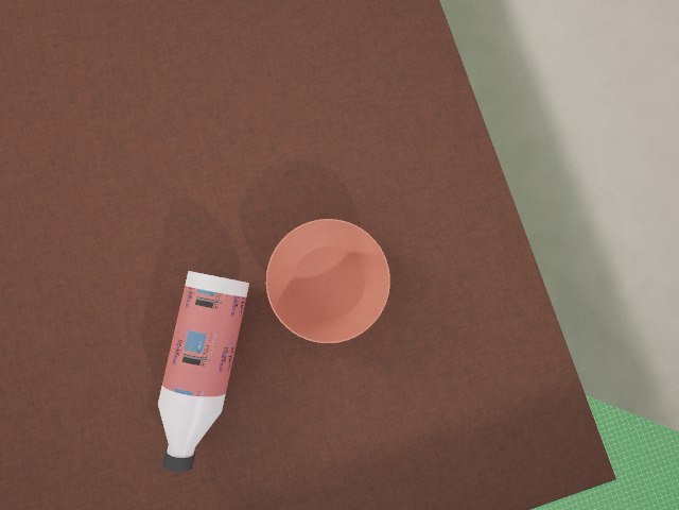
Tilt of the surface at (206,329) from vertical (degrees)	77
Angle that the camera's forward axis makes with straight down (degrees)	6
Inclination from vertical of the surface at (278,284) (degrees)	26
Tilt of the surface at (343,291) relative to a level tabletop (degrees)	0
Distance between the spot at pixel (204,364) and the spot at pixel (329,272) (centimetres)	16.1
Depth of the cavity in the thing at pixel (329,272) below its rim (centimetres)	4.7
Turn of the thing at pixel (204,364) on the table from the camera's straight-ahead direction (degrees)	9
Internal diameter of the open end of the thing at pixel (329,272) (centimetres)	12.2
